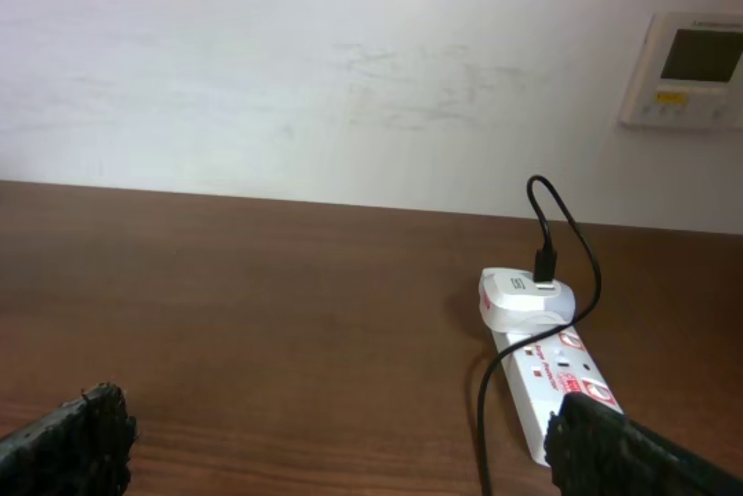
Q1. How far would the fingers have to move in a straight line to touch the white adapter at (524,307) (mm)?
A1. About 286 millimetres

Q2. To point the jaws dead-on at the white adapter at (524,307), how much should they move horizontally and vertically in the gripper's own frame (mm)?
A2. 137 millimetres right, 115 millimetres down

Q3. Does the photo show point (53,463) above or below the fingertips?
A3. Below

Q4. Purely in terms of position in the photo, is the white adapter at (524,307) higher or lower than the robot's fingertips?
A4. Higher

